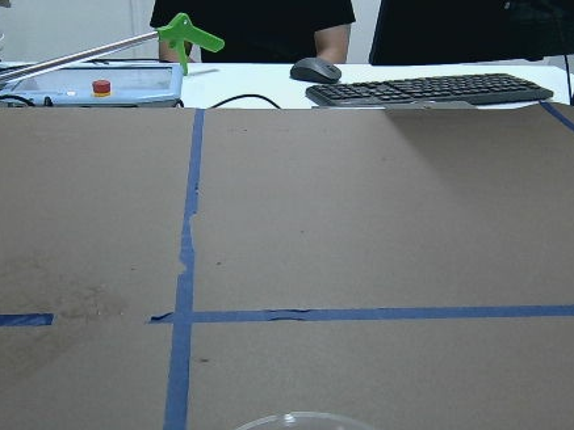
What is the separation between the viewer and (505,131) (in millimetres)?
656

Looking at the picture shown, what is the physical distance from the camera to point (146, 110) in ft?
2.199

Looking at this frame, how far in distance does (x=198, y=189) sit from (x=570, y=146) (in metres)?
0.378

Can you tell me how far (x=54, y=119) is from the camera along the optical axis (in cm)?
63.1

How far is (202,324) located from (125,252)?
0.314 ft

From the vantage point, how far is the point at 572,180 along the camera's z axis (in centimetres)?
54.5

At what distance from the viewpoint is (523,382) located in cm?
30.3

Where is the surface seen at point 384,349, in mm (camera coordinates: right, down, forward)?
(51, 70, 319)

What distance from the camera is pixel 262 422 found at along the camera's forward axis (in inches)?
10.24

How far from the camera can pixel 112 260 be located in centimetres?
38.5

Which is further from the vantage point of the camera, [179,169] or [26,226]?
[179,169]

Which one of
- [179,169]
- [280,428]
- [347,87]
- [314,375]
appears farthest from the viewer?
[347,87]

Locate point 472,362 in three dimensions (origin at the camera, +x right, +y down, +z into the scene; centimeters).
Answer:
(9.4, 7.6, 31.4)

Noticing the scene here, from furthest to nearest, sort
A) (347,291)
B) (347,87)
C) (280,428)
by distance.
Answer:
1. (347,87)
2. (347,291)
3. (280,428)

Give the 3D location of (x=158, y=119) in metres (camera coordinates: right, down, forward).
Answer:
(-0.138, -0.102, 0.647)

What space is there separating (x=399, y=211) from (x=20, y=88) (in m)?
0.785

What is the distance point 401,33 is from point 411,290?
0.455 m

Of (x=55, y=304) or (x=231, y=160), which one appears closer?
(x=55, y=304)

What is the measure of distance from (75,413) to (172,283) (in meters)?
0.113

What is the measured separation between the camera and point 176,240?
16.24 inches

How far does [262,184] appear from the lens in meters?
0.505

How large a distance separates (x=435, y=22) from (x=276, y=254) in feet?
1.547

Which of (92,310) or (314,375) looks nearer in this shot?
(314,375)
